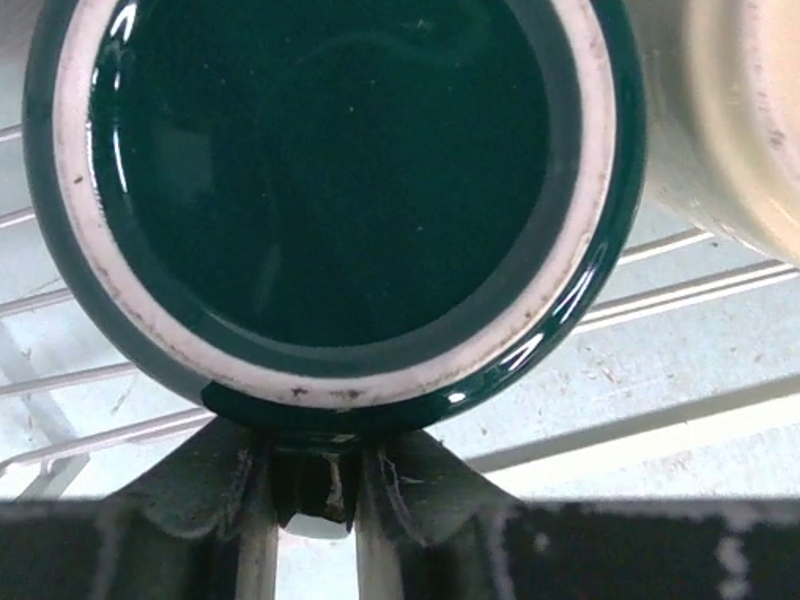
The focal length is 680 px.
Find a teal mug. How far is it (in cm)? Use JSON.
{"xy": [336, 101], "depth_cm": 8.3}
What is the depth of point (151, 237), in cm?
8.8
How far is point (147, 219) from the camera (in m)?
0.087
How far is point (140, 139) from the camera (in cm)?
8.5
